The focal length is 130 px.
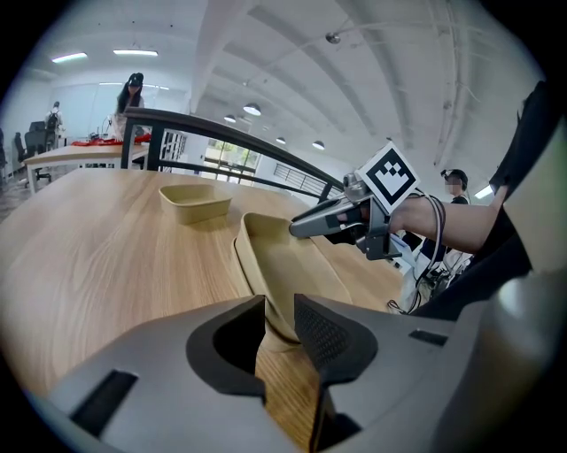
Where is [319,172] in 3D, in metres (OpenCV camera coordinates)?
(0.329, -0.484, 1.083)

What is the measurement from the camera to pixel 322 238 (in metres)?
0.45

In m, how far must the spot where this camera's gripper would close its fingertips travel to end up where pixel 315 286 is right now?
0.07

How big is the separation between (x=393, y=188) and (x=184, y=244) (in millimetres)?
312

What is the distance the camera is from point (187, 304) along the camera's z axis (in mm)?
122

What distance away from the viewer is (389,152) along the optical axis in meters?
0.12

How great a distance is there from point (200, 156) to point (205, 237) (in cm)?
642.1

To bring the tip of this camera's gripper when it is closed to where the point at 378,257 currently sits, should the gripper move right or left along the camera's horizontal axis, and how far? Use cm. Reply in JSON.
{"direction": "right", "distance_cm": 14.4}

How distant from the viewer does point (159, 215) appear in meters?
0.22

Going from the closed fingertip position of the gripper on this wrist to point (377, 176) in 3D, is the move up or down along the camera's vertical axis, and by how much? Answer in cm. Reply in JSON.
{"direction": "up", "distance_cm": 11.4}

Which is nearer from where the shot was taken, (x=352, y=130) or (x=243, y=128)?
(x=352, y=130)

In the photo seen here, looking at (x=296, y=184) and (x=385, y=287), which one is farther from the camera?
(x=296, y=184)

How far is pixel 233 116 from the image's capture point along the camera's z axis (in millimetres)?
4324

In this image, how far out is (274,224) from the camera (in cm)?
20.5

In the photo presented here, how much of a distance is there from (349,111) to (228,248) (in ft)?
17.38

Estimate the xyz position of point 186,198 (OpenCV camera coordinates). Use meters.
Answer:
(-0.248, -0.077, 0.304)

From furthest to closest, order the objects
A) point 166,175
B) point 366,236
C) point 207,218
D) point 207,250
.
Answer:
1. point 166,175
2. point 207,218
3. point 207,250
4. point 366,236

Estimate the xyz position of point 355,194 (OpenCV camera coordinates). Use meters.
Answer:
(0.102, -0.047, 0.167)

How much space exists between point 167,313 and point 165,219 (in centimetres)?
19.6

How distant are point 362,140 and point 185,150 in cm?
716.3

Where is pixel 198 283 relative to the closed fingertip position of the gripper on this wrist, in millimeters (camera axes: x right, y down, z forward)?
(-115, 19, 41)

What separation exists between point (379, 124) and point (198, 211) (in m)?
5.49

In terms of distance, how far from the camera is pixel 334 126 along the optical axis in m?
4.31

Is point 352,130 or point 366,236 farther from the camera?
point 352,130

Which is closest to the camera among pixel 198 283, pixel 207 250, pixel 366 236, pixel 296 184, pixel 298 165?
pixel 198 283

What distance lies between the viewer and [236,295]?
159mm

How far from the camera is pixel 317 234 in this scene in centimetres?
19.6
